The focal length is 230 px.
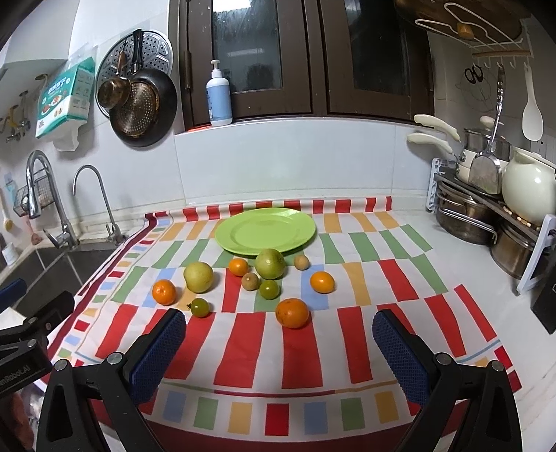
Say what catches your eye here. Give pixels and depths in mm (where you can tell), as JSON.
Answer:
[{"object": "white jug", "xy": [530, 192]}, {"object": "striped cloth", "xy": [254, 343], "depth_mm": 250}, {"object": "green plate", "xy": [265, 229], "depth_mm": 517}, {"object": "yellow pear", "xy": [198, 277], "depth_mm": 324}, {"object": "green apple", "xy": [270, 264], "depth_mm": 344}]

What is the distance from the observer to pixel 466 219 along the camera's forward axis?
375 mm

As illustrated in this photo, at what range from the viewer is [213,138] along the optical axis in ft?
1.753

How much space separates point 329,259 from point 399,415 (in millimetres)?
292

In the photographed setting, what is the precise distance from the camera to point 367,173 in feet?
1.855

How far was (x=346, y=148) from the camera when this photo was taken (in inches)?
21.23

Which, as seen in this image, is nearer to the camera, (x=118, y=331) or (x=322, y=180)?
(x=118, y=331)

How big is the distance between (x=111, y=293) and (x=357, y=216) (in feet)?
1.933

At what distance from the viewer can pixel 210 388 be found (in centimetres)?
19.1

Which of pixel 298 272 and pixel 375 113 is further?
pixel 375 113

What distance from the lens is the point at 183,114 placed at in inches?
22.00

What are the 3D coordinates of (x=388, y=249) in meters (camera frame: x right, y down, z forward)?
(0.221, 0.044, 0.415)

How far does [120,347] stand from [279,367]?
0.749ft

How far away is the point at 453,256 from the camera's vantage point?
1.233 feet

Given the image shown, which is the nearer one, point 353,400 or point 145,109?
point 353,400

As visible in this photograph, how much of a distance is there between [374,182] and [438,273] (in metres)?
0.325

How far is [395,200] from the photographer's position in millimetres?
573

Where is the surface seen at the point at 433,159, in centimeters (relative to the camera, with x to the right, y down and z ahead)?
(43.0, -19.4, 50.5)
